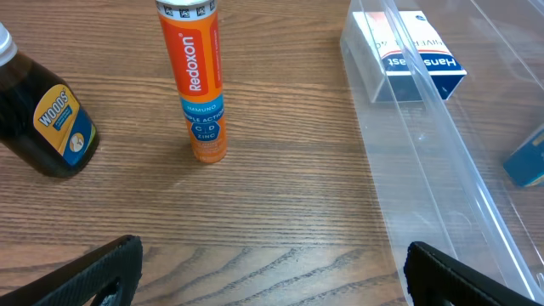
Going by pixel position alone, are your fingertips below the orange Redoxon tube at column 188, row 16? yes
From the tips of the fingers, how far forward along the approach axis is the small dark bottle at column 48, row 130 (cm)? 8.7
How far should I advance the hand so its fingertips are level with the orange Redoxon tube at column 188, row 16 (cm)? 6.3
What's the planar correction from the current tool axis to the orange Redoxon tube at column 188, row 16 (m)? left: 0.036, then up: 0.073
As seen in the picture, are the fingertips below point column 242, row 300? no
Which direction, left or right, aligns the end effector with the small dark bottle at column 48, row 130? left
